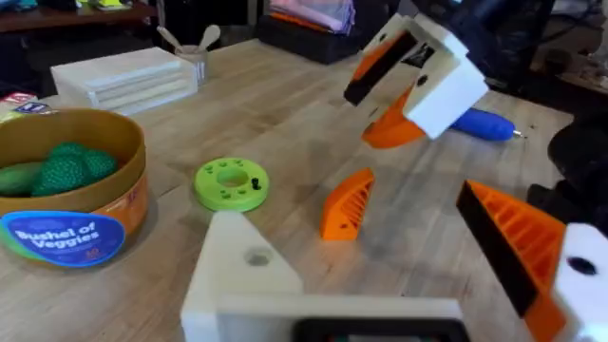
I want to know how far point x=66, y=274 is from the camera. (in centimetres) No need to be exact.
31 cm
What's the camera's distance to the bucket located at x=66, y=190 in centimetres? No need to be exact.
27 cm
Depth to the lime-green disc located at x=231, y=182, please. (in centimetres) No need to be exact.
43 cm
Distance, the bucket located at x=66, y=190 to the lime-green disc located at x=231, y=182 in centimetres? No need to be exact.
19 cm
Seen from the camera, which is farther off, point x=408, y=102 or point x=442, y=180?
Point x=442, y=180
